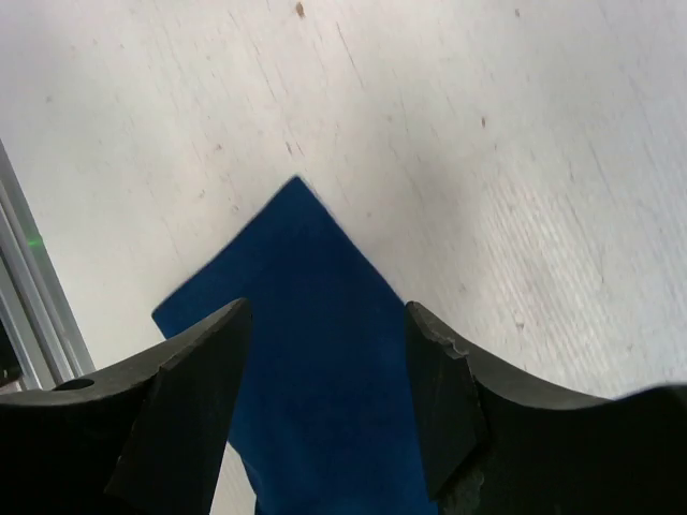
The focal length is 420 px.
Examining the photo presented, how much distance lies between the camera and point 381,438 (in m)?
0.212

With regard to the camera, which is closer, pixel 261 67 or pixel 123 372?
pixel 123 372

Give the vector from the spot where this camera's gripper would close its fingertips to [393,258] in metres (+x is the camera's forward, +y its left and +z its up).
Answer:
(0.056, -0.031, 0.019)

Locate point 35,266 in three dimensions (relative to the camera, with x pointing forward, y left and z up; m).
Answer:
(0.266, 0.197, -0.002)

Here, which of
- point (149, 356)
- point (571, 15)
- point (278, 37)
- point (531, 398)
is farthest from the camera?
point (278, 37)

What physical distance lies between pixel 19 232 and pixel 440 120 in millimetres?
267

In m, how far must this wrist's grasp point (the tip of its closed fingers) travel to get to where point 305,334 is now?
0.073

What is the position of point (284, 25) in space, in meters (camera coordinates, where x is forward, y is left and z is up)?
(0.208, 0.029, 0.119)

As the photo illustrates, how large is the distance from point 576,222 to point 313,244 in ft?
0.399

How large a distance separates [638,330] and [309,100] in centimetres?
18.4

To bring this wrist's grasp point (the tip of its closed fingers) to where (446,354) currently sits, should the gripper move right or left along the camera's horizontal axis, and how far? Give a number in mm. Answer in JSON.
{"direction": "right", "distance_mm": 30}

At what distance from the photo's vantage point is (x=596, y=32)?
0.569 ft

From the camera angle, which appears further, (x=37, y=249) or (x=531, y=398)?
(x=37, y=249)

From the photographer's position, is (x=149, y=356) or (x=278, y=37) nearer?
(x=149, y=356)

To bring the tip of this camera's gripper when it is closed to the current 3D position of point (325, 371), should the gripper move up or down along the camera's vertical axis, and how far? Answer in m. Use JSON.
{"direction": "down", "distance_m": 0.039}

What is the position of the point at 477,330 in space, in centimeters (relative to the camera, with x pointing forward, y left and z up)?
(19.9, -6.3, -3.2)

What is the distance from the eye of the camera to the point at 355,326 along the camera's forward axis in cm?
21.2

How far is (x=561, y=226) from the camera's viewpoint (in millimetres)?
184

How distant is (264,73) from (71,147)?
13.1 centimetres

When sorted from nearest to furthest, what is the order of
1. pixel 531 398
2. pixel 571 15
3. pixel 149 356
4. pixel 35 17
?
pixel 531 398
pixel 149 356
pixel 571 15
pixel 35 17

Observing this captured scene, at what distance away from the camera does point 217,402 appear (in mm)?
113

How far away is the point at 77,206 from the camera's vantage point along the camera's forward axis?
25.3cm

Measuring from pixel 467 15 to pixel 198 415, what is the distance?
7.58 inches

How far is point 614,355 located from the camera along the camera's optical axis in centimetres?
18.4

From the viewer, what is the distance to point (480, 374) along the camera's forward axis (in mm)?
85

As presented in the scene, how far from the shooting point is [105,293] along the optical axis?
254mm

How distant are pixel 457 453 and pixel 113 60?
265 millimetres
